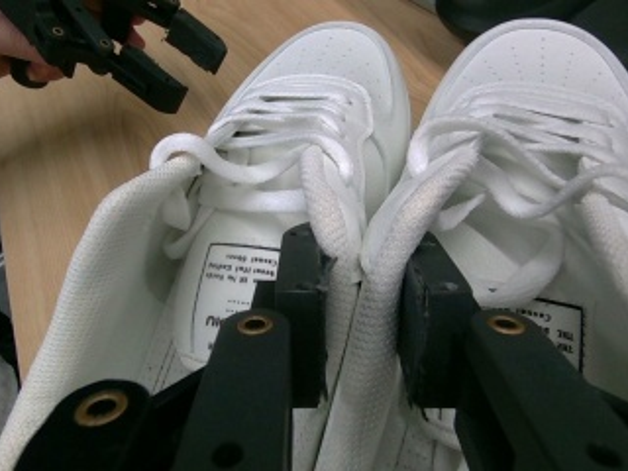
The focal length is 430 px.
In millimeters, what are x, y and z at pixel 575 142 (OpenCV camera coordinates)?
(75, -27, 120)

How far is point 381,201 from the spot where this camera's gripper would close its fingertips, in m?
0.031

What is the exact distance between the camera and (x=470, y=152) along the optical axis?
113mm

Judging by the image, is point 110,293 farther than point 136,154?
No

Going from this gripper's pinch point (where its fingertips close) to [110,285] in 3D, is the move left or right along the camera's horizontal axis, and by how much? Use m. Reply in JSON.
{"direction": "left", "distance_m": 0.058}

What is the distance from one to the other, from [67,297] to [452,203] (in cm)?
10.4

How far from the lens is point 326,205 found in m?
0.104

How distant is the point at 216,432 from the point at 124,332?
73 mm

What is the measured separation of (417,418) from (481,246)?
0.051 metres

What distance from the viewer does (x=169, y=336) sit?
132 mm

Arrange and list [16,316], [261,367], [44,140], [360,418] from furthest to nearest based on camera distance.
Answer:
[44,140], [16,316], [360,418], [261,367]

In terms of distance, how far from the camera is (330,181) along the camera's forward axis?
0.118 m

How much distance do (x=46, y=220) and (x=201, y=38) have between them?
0.588ft

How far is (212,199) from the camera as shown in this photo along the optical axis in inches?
5.27

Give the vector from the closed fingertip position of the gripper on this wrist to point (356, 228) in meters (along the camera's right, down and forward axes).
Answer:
(0.000, -0.010, -0.007)

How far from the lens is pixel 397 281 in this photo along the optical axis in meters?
0.091

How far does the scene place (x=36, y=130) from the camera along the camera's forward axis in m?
0.384

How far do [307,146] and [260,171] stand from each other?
17 mm

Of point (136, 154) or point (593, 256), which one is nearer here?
point (593, 256)

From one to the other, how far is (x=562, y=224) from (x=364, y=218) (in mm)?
51

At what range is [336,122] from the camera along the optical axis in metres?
0.139

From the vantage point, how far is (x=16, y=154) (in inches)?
14.71

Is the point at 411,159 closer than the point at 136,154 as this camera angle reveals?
Yes

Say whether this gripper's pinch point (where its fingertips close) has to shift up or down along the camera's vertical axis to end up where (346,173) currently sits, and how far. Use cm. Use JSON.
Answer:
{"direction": "up", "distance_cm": 2.6}

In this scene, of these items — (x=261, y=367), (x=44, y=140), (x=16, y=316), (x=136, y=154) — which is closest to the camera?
(x=261, y=367)

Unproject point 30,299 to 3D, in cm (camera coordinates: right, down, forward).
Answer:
(-19.1, 4.3, 28.7)

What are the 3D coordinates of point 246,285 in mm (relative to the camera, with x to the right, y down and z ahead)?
(-19, 14, 121)
